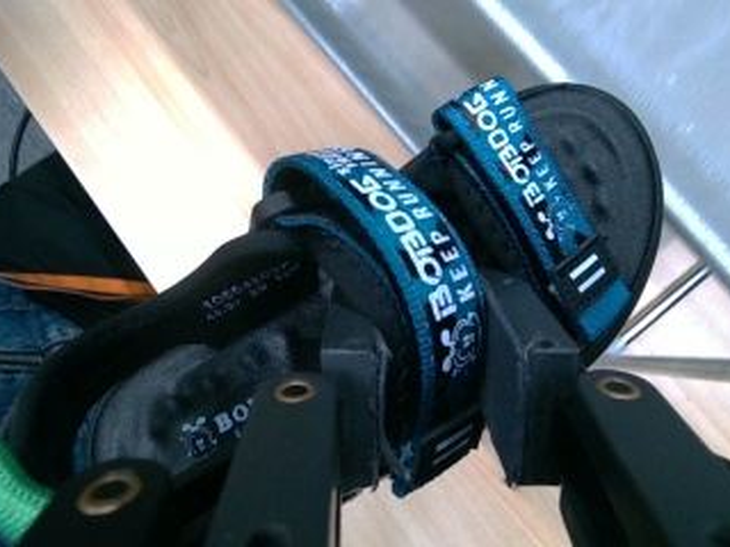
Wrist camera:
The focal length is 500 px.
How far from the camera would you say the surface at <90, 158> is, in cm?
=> 38.5 cm
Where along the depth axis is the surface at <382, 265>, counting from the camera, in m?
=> 0.081 m
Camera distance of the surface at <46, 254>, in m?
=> 0.469 m
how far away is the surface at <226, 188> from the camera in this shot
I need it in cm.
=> 37.4 cm
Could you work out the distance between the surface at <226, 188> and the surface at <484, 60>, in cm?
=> 21.7 cm
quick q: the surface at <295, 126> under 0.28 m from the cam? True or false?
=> false
